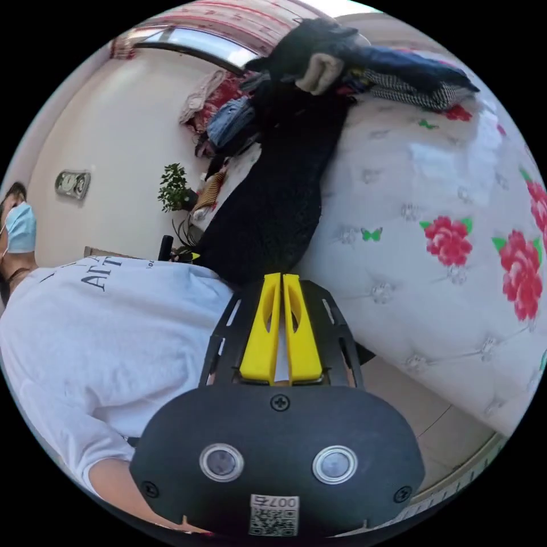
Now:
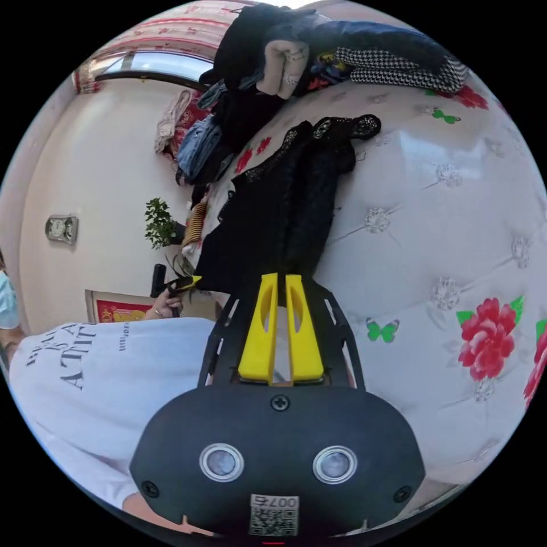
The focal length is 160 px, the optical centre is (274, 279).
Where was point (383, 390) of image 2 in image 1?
[377, 275]
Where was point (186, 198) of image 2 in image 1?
[201, 169]
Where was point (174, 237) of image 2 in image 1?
[187, 202]
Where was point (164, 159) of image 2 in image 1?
[186, 131]
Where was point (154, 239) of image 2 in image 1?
[165, 202]
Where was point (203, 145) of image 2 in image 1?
[235, 120]
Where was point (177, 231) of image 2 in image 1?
[190, 196]
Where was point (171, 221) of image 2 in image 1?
[186, 187]
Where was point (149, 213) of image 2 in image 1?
[165, 177]
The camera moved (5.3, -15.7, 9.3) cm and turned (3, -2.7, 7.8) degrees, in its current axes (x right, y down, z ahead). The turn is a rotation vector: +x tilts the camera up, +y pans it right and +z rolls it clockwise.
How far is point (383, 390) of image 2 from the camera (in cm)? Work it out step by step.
In image 1: (377, 275)
Lens distortion: too large to triangulate
Depth ≈ 14.4 cm
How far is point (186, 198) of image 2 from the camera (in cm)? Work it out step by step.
In image 1: (201, 169)
Lens distortion: too large to triangulate
Depth ≈ 152.1 cm
